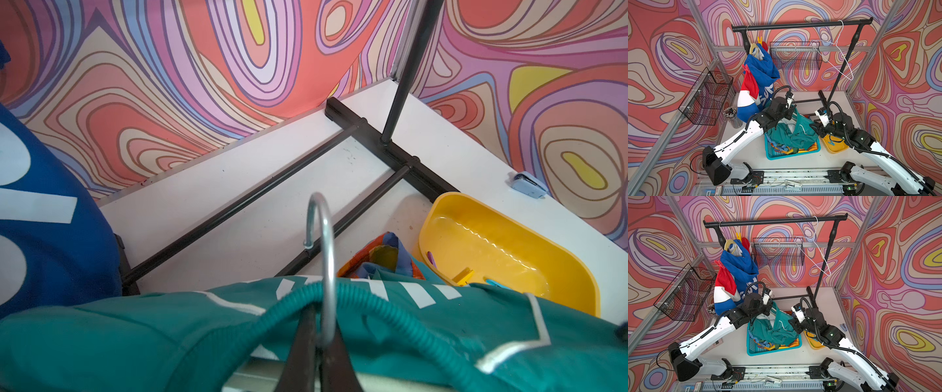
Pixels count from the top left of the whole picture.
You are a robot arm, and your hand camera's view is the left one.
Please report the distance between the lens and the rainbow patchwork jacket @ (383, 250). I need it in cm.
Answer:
About 29.2cm.
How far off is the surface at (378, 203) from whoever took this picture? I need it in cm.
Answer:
46.5cm from the camera.
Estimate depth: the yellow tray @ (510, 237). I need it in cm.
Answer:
39.1cm, roughly.
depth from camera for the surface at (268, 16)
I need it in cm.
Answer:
Around 43.9cm.
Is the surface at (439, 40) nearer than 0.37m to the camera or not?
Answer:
no
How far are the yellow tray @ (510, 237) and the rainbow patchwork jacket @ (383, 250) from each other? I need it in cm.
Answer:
Roughly 27.5cm.
